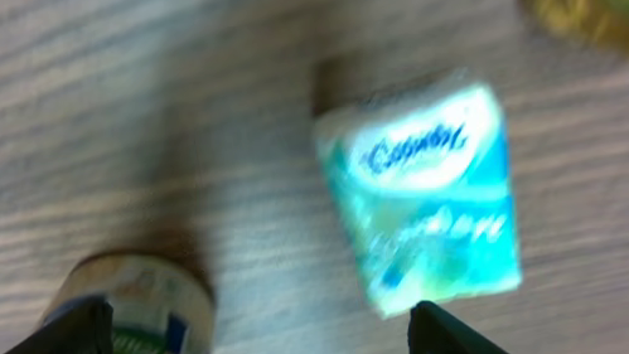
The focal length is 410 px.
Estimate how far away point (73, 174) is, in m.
0.15
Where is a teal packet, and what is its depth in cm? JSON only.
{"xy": [414, 145], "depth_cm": 11.6}
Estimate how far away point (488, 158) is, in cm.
11.8
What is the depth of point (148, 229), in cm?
16.0
